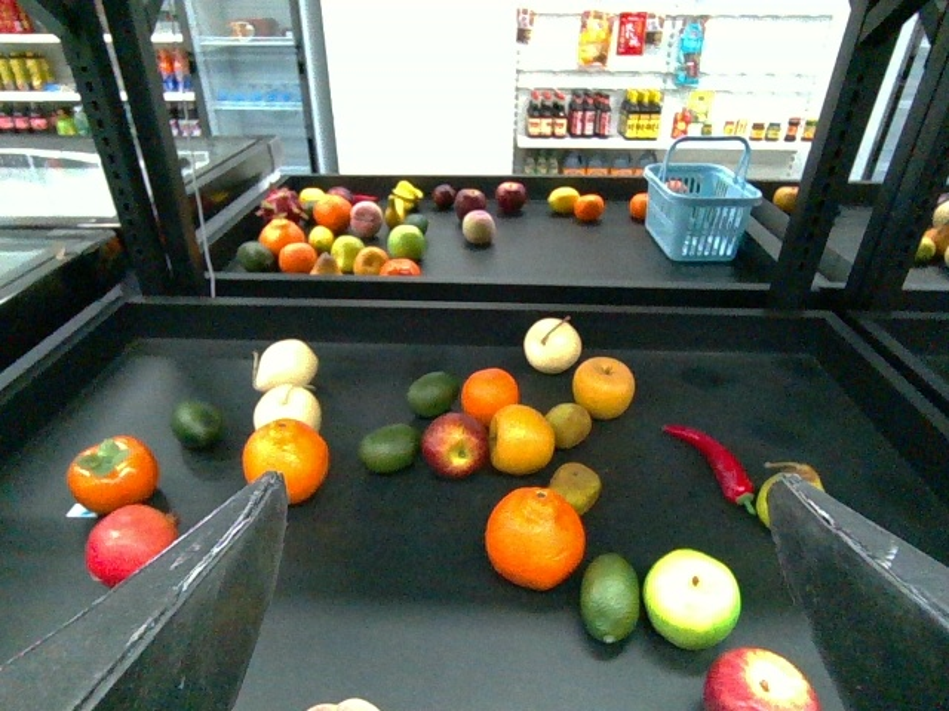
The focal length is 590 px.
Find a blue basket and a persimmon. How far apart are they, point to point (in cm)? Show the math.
Blue basket: pixel (700, 212), depth ~ 130.2 cm
Persimmon: pixel (111, 471), depth ~ 64.0 cm
Offset across the image ~ 100.5 cm
Depth offset = 130.2 - 64.0 = 66.2 cm
Total distance = sqrt(offset across the image**2 + depth offset**2) = sqrt(100.5**2 + 66.2**2) = 120.3 cm
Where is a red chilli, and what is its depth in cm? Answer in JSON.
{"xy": [711, 458], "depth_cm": 73.8}
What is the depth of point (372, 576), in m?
0.603
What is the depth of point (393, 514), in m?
0.676
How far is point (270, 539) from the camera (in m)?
0.093
